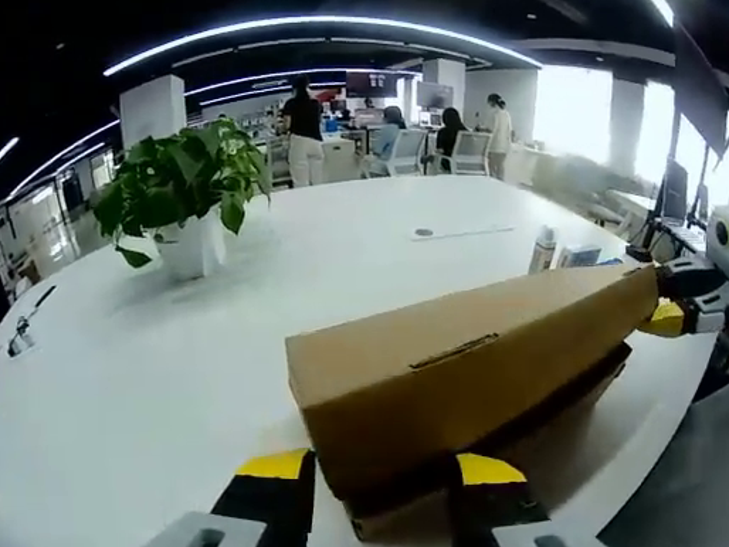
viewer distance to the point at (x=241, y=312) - 422 mm
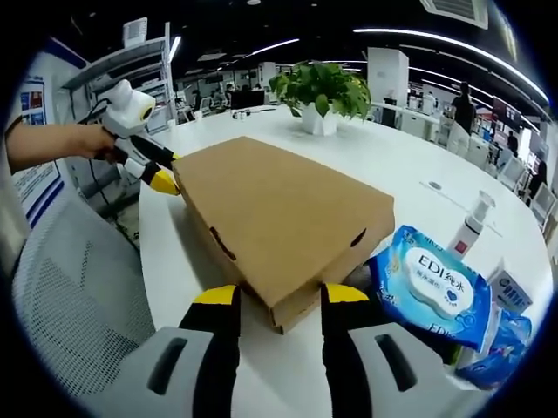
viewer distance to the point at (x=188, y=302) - 170 mm
